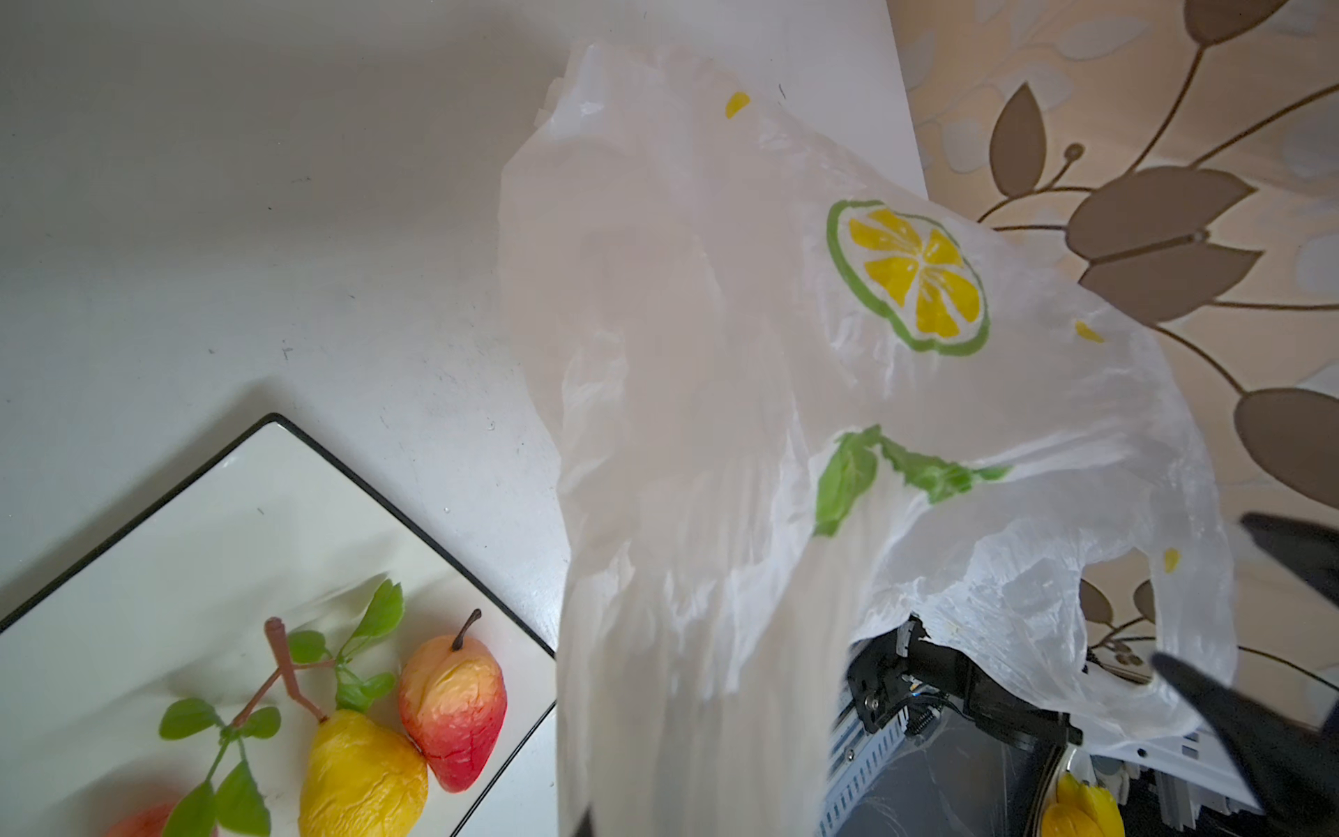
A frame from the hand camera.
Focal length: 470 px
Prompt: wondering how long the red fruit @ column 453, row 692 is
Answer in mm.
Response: approx. 69 millimetres

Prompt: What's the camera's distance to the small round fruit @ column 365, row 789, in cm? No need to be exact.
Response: approx. 21 centimetres

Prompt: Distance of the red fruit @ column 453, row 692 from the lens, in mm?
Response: approx. 224 millimetres

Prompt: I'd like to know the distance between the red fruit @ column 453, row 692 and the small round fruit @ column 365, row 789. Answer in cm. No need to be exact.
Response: approx. 5 centimetres

